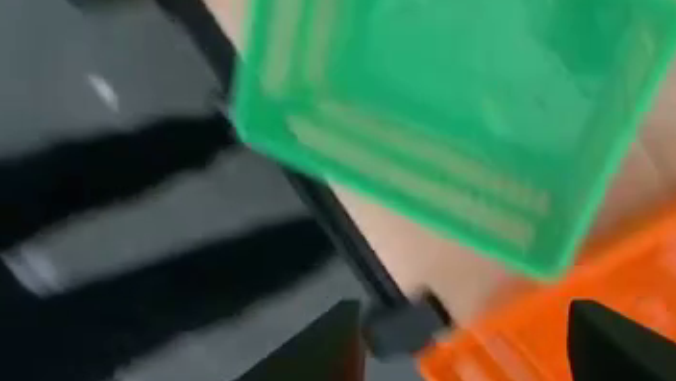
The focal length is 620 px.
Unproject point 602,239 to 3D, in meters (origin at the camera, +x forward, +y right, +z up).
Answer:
(0.271, 0.120, -0.022)

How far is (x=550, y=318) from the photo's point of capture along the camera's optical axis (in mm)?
286

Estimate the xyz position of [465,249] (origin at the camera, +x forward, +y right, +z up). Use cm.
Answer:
(31.0, 6.5, -3.0)

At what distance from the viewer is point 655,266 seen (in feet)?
0.851

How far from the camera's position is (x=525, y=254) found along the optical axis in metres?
0.234

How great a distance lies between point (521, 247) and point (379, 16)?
0.403 ft

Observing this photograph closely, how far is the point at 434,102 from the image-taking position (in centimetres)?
28.6

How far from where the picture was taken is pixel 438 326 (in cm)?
32.6

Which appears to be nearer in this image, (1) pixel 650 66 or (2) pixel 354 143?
(1) pixel 650 66

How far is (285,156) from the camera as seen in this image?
26.6 cm

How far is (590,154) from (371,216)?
12.9 cm

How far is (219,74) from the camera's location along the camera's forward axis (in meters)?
0.344

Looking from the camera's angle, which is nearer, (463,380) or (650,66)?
(650,66)

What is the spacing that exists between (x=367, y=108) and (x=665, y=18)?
0.145m

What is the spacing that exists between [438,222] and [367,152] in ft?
0.160

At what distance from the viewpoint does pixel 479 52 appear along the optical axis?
26.7cm

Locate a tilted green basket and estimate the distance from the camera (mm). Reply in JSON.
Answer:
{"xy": [450, 58], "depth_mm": 275}
